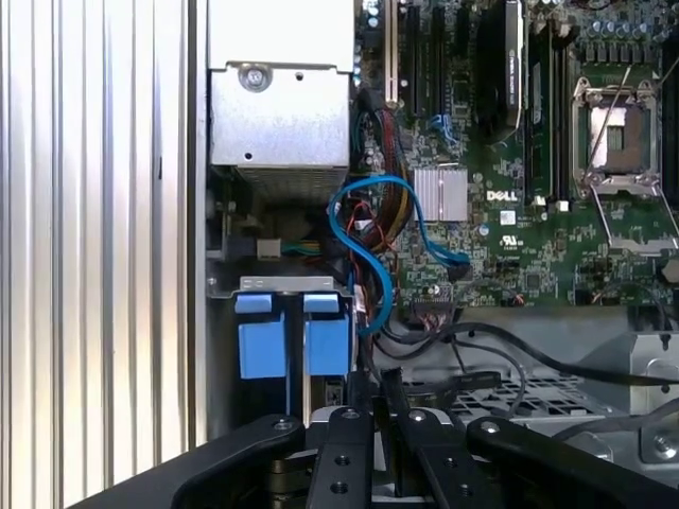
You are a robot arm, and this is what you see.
Which is at a greater distance from the camera, the disk at (327, 337) or the surface at (428, 355)? Use a full sentence.
Answer: Between the disk at (327, 337) and the surface at (428, 355), the one lying at greater depth is the surface at (428, 355).
What's the camera depth reading for the surface at (584, 107)? [meters] Use a full sentence.
Answer: The surface at (584, 107) lies at roughly 0.352 m from the camera.
Which would the camera see as farther away: the surface at (199, 373) or the surface at (611, 58)? Use a full sentence.
Answer: Of the surface at (199, 373) and the surface at (611, 58), the more distant from the viewpoint is the surface at (611, 58).
